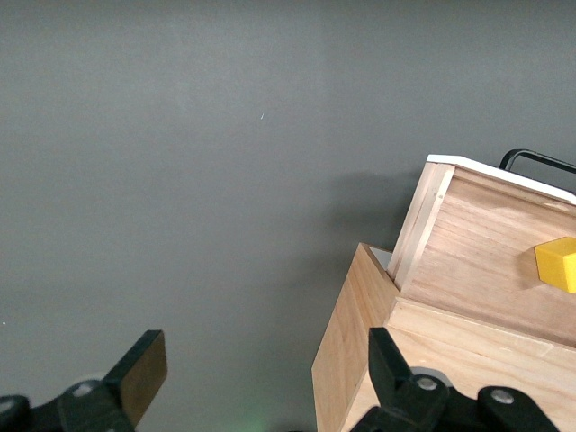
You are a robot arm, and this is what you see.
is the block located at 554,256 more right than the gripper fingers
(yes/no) Yes
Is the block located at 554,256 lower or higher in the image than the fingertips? Higher
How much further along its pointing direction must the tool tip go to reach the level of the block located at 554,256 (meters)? 0.253 m
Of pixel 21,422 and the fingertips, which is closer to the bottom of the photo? Pixel 21,422
